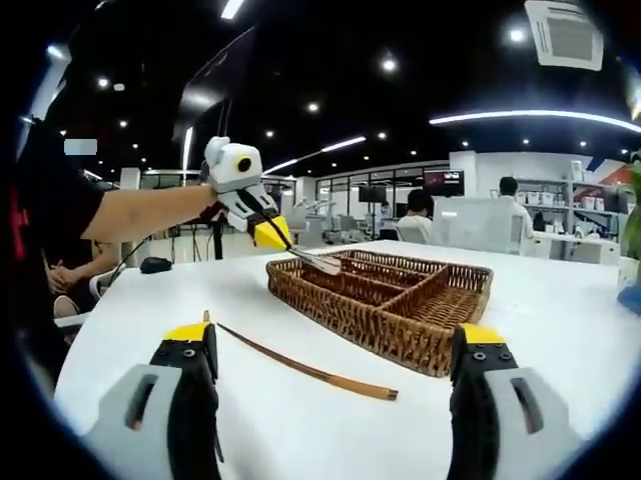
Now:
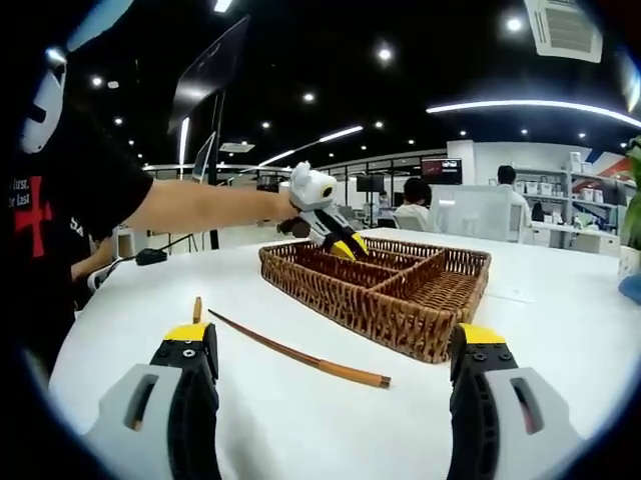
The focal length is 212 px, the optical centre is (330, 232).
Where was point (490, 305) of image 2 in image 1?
[491, 319]
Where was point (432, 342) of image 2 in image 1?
[436, 357]
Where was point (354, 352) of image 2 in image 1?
[362, 367]
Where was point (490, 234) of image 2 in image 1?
[491, 246]
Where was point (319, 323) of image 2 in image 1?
[328, 339]
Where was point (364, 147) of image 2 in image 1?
[366, 157]
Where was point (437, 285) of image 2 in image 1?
[440, 301]
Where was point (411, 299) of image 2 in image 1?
[415, 315]
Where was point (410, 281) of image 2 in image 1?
[414, 297]
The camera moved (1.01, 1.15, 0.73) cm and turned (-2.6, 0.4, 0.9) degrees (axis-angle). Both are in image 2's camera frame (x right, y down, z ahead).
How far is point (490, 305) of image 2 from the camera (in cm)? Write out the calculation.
Match in image 1: (491, 319)
Lens distortion: too large to triangulate
Estimated depth ~ 22.6 cm
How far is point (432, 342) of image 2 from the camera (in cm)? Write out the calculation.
Match in image 1: (436, 357)
Lens distortion: too large to triangulate
Estimated depth ~ 14.3 cm
